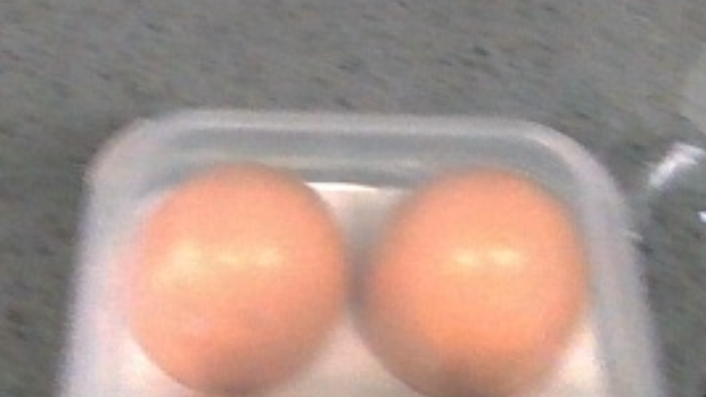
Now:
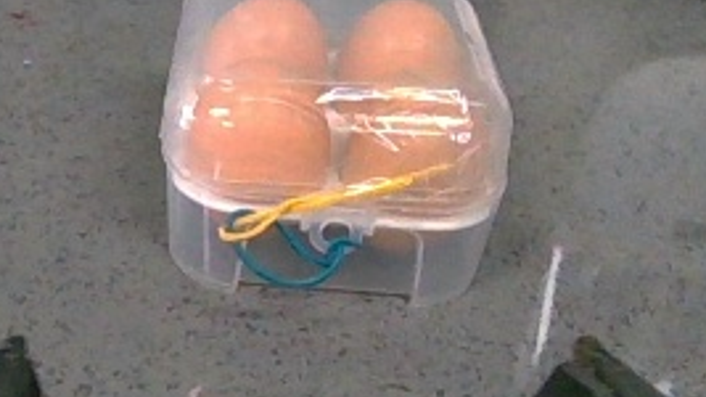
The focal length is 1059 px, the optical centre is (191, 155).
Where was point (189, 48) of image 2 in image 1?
[94, 359]
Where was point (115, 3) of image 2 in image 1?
out of view
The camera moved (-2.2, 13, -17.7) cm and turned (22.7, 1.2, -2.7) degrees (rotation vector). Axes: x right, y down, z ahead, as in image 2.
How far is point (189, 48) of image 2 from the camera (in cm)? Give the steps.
Match in image 1: (94, 359)
Lens distortion: small
With the camera's turn undone = (94, 359) rotated by (-22.7, -1.2, 2.7) degrees = (30, 853)
Disparity in y = 853 − 48 = 805 px
Pixels from centre = 853 − 155 = 698 px
Depth = (focal length × move down − pixels from centre × move ahead) / disparity = (1059 × 13 − 698 × (-17.7)) / 805 = (13767 − (-12354.6)) / 805 = 26121.6 / 805 = 32.4 cm
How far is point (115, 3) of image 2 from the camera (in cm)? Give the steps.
Match in image 1: out of view, so can't triangulate
Depth ≈ 48.2 cm
